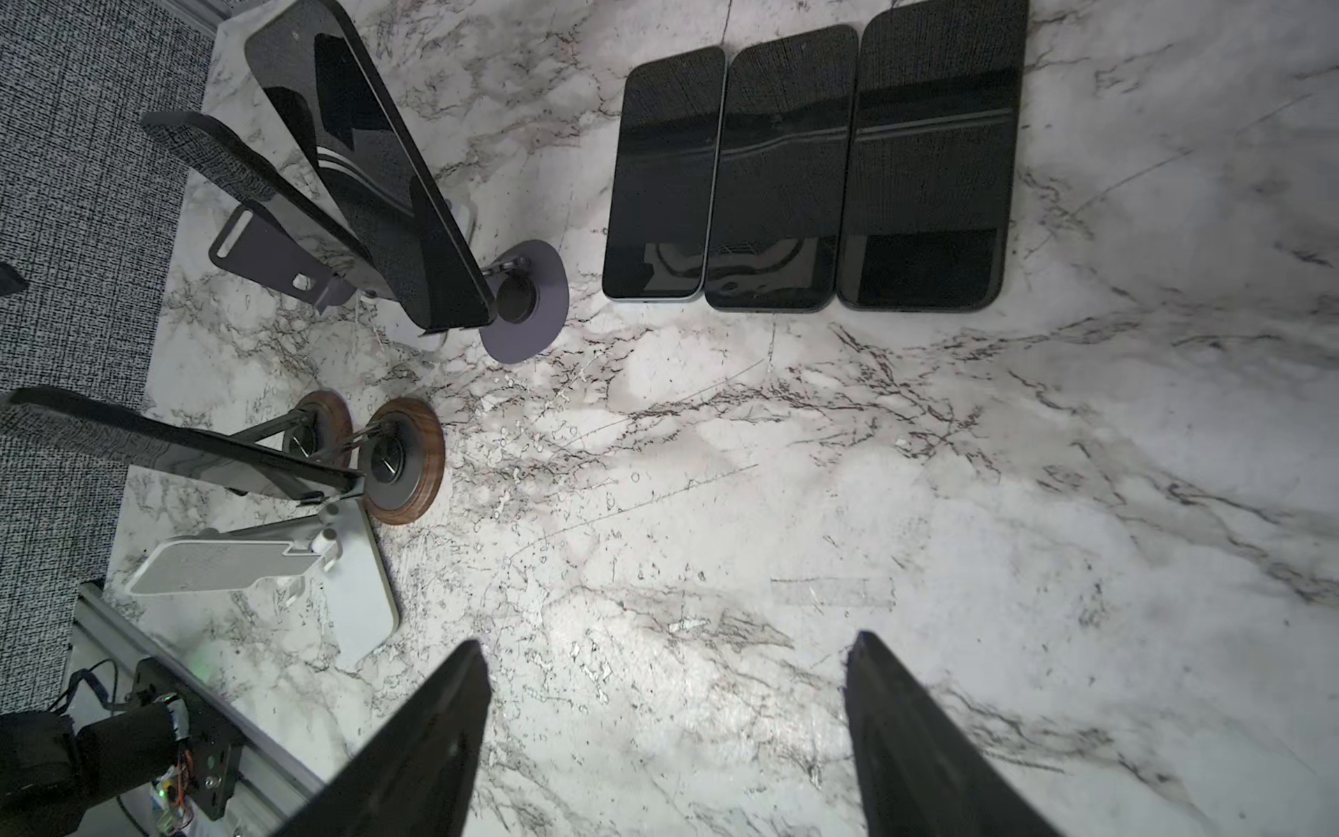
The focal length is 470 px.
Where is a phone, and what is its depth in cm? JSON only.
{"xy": [671, 94], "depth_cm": 29.5}
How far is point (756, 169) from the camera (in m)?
0.266
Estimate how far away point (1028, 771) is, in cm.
19.4
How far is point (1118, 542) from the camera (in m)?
0.191
